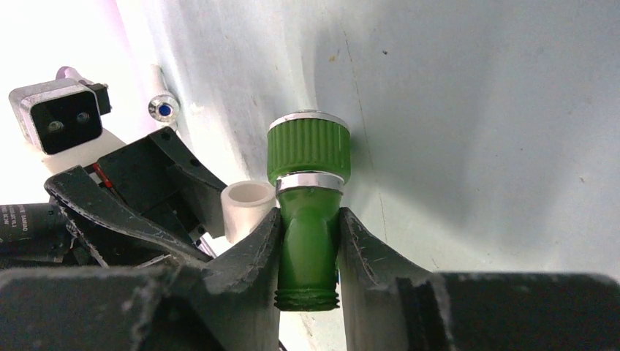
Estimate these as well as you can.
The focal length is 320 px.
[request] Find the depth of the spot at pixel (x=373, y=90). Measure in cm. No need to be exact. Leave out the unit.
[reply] 13
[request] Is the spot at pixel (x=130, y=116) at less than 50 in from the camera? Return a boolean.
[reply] true
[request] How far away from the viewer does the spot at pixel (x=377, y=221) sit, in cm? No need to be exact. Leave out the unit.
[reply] 16
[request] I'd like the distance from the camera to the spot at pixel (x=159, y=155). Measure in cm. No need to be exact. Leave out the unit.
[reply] 25
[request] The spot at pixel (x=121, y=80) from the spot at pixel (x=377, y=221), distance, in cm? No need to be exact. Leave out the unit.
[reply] 71
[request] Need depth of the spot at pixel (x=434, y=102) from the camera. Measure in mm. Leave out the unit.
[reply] 108
